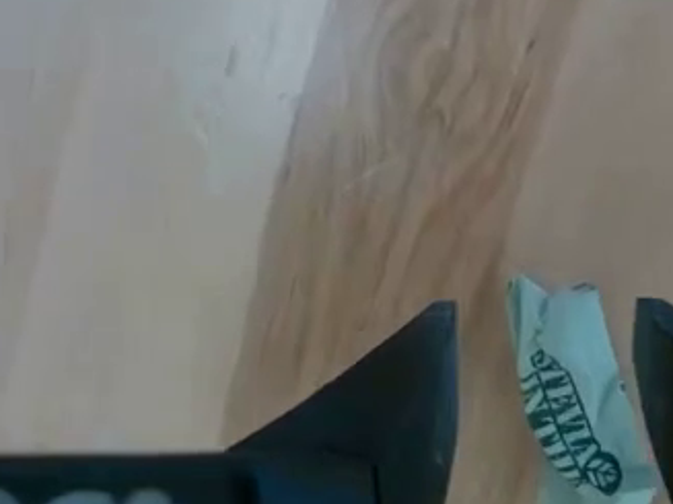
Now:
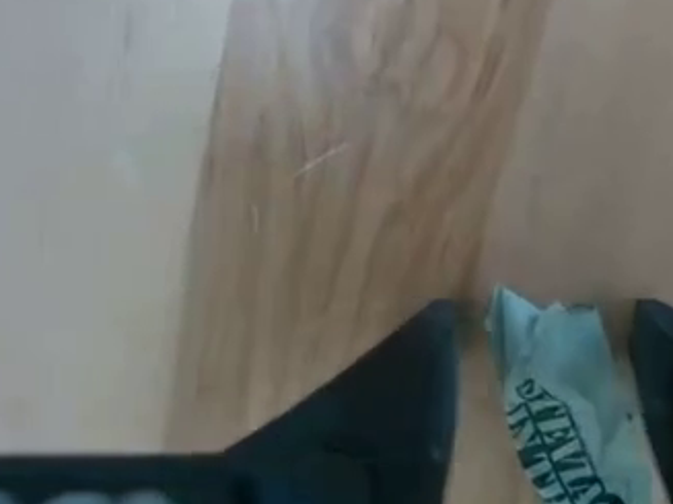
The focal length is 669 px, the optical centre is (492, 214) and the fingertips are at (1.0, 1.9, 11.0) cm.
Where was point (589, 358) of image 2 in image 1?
[589, 333]
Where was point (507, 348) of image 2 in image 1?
[523, 325]
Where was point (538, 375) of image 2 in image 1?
[547, 347]
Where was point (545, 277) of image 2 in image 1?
[554, 268]
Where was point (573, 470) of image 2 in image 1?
[574, 431]
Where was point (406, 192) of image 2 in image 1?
[444, 197]
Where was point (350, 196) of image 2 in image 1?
[399, 199]
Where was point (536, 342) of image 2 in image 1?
[546, 319]
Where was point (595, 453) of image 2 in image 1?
[593, 417]
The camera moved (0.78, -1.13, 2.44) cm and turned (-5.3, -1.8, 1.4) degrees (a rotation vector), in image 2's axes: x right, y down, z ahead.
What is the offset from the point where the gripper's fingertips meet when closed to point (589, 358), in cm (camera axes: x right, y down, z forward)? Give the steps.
Same point in image 1: (589, 333)
Lens distortion: small
Corrected for the turn = (589, 333) rotated by (5.3, 1.8, -1.4) degrees = (611, 268)
Shift in y = 268 - 358 = -90 px
Pixels from centre = 268 - 214 = 54 px
Depth = (focal length * move down - pixels from centre * move ahead) / shift = (669 * (-1.13) - 54 * 2.44) / (-90) = (-755.97 - 131.76) / (-90) = -887.73 / (-90) = 9.9 cm
Right of the camera = (x - centre x) * depth / focal length = (589 - 492) * 9.9 / 669 = 1.4 cm
Down from the camera = (y - centre y) * depth / focal length = (358 - 214) * 9.9 / 669 = 2.1 cm
From the fingertips = (right, down, depth) - fingertips = (1.4, 2.1, 9.9) - (1.0, 1.9, 11.0) = (0.4, 0.2, -1.1) cm
Between the fingers? yes
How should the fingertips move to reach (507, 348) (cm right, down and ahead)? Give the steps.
Same point in image 1: (523, 325)
Lens distortion: small
Corrected for the turn = (523, 325) rotated by (5.3, 1.8, -1.4) degrees = (546, 261)
Shift in y = 261 - 348 = -87 px
Pixels from centre = 261 - 214 = 47 px
Depth = (focal length * move down - pixels from centre * move ahead) / shift = (669 * (-1.13) - 47 * 2.44) / (-87) = (-755.97 - 114.68) / (-87) = -870.65 / (-87) = 10.0 cm
Right of the camera = (x - centre x) * depth / focal length = (507 - 492) * 10.0 / 669 = 0.2 cm
Down from the camera = (y - centre y) * depth / focal length = (348 - 214) * 10.0 / 669 = 2.0 cm
From the fingertips = (right, down, depth) - fingertips = (0.2, 2.0, 10.0) - (1.0, 1.9, 11.0) = (-0.8, 0.1, -1.0) cm
Between the fingers? yes
